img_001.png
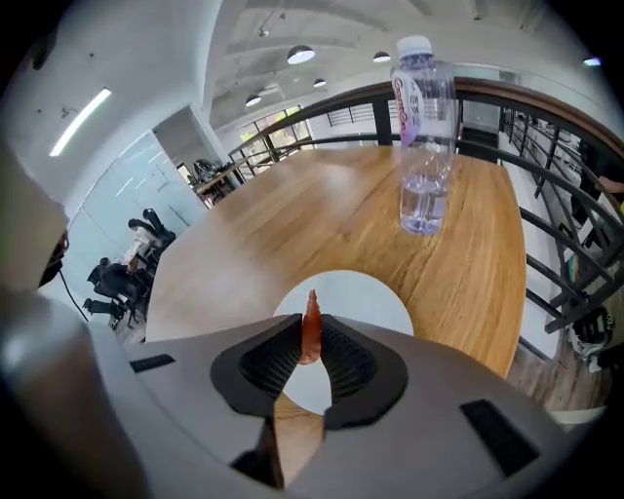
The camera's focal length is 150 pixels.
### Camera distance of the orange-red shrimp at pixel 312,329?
Approx. 9.6 centimeters

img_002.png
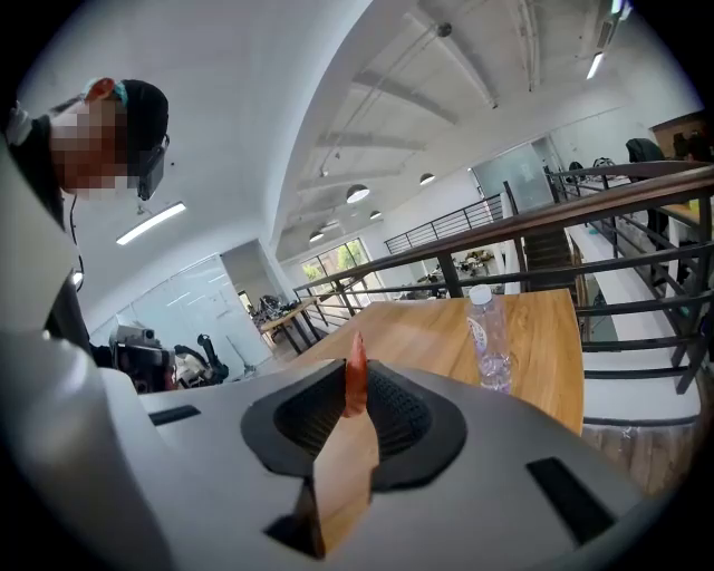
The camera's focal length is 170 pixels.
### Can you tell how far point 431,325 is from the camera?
Approx. 56.4 centimeters

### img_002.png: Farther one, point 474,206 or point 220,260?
Point 474,206

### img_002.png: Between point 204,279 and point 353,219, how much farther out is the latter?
Approx. 420.7 centimeters

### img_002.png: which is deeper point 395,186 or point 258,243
Point 395,186

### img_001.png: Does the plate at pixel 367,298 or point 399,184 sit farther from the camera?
Point 399,184

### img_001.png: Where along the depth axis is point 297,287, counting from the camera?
Approx. 16.9 centimeters

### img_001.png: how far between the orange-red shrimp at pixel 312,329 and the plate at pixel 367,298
Approx. 6.6 centimeters

